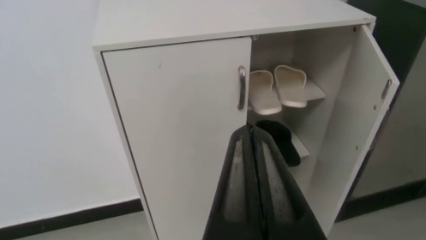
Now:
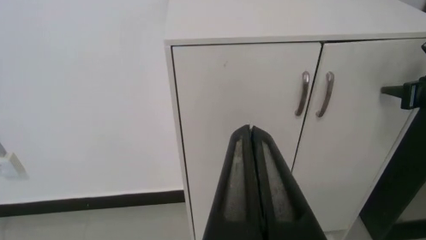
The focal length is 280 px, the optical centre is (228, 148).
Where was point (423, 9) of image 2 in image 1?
[346, 0]
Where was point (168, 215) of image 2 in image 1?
[131, 225]
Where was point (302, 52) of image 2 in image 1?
[233, 48]
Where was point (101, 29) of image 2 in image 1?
[31, 40]
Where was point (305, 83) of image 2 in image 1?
[242, 77]
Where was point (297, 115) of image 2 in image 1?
[240, 109]
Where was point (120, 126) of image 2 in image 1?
[67, 140]
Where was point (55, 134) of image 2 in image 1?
out of view
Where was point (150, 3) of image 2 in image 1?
[81, 11]
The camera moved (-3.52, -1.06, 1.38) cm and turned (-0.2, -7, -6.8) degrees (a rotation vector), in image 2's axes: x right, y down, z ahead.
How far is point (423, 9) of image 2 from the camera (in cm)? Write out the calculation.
In image 1: (346, 0)
Lens distortion: small
Without the rotation = (346, 0) rotated by (0.2, 7, 6.8) degrees = (407, 7)
Shift in x = 407 - 423 = -16 px
Pixels from centre = 407 - 228 = 179 px
Depth = (focal length · move right - pixels from centre · move ahead) / shift = (280 · (-3.52) - 179 · 1.38) / (-16) = (-985.6 - 247.02) / (-16) = -1232.62 / (-16) = 77.0 cm
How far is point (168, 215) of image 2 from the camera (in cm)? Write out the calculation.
In image 1: (131, 225)
Lens distortion: small
Without the rotation = (131, 225) rotated by (0.2, 7, 6.8) degrees = (160, 212)
Shift in x = 160 - 168 = -8 px, too small to triangulate
Depth ≈ 115.0 cm
